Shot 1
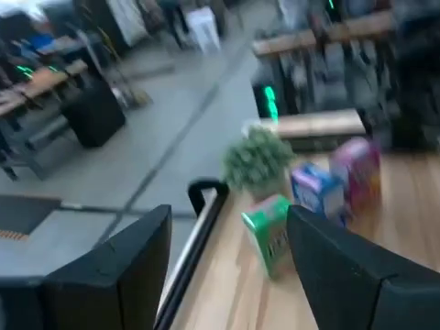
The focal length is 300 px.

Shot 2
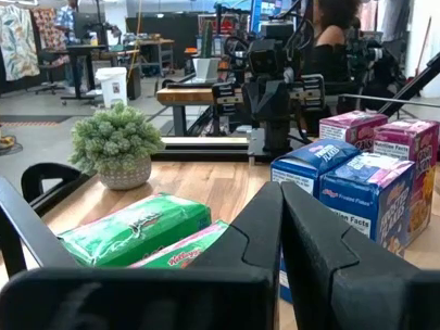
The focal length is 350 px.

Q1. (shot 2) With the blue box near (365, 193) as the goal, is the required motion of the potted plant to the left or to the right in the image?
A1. right

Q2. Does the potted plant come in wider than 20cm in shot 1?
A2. Nope.

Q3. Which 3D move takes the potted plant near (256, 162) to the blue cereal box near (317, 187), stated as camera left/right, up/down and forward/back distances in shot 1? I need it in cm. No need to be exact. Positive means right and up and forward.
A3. 7, -4, -13

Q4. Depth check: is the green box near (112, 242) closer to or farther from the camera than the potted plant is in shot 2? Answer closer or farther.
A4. closer

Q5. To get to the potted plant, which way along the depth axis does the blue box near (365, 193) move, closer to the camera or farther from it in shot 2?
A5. farther

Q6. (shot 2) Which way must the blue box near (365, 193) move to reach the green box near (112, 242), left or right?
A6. left

